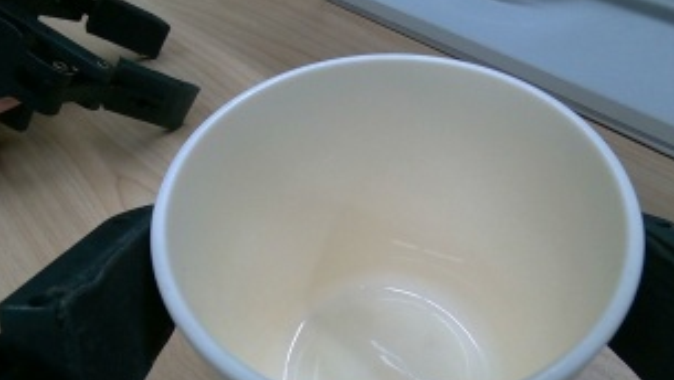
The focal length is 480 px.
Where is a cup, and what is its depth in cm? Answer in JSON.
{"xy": [398, 239], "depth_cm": 14.0}
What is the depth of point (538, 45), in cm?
24.5
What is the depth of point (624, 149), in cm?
21.4
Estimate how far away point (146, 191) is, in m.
0.215
